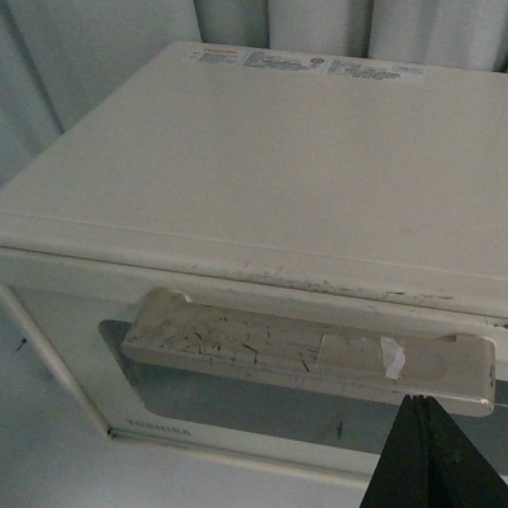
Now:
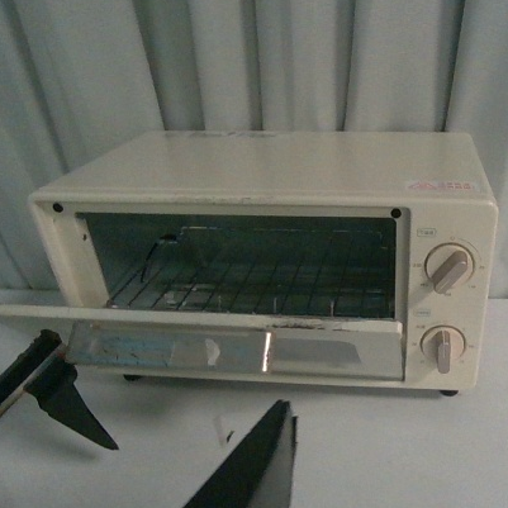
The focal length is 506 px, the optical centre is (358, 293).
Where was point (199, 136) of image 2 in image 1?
[262, 63]
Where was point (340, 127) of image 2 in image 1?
[500, 67]
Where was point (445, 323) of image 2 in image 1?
out of view
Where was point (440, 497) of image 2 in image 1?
out of view
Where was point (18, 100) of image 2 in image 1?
out of view
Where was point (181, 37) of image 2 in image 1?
out of view
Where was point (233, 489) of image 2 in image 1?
on the gripper
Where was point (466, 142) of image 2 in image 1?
out of view
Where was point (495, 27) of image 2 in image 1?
out of view
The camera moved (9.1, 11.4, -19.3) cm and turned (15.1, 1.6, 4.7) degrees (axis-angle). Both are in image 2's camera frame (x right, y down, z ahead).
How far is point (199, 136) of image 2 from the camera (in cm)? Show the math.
Same point in image 1: (262, 63)
Lens distortion: small
Without the rotation = (262, 63) rotated by (-15.1, -1.6, -4.7) degrees = (243, 217)
Disparity in y = 217 - 136 = 81 px
Pixels from centre = 217 - 293 = -76 px
Depth = (focal length × move down - pixels from centre × move ahead) / disparity = (506 × 11.4 - (-76) × (-19.3)) / 81 = (5768.4 - 1466.8) / 81 = 4301.6 / 81 = 53.1 cm
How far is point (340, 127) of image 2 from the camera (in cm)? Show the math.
Same point in image 1: (500, 67)
Lens distortion: small
Without the rotation = (500, 67) rotated by (-15.1, -1.6, -4.7) degrees = (462, 205)
Disparity in x = 462 - 340 = 122 px
Pixels from centre = 462 - 358 = 104 px
Depth = (focal length × move right - pixels from centre × move ahead) / disparity = (506 × 9.1 - 104 × (-19.3)) / 122 = (4604.6 - (-2007.2)) / 122 = 6611.8 / 122 = 54.2 cm
